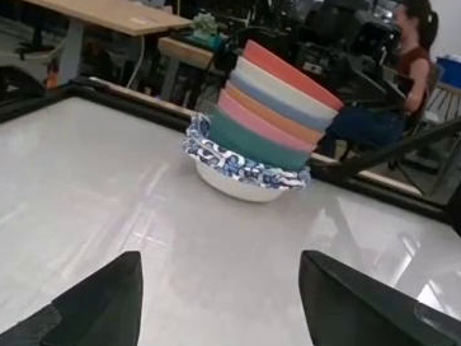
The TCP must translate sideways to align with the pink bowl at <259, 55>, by 3 inches to the right.
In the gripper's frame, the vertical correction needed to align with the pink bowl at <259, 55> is 2 inches up.
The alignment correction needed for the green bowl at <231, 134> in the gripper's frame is 2 inches to the right and 2 inches down.
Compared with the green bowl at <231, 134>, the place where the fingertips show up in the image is lower.
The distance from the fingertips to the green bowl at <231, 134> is 17 inches.
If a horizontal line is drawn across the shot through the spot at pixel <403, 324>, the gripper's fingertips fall above it.
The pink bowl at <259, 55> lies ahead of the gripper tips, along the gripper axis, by 16 inches.
